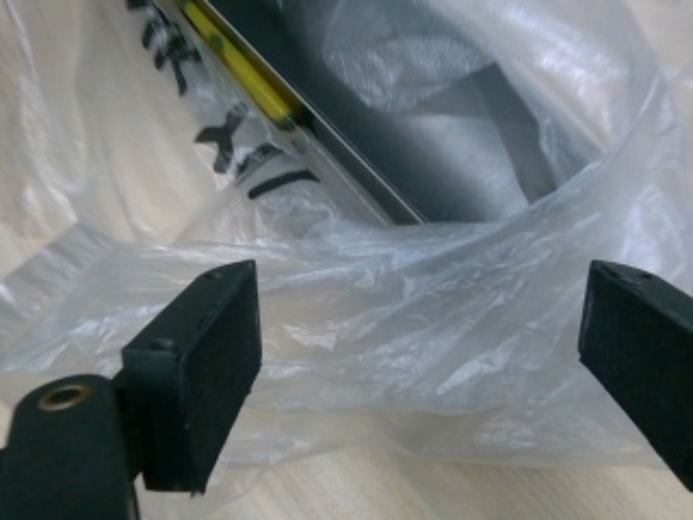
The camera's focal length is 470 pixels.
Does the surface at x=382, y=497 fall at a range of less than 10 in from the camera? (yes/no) yes
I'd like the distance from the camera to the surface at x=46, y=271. Around 197 mm.
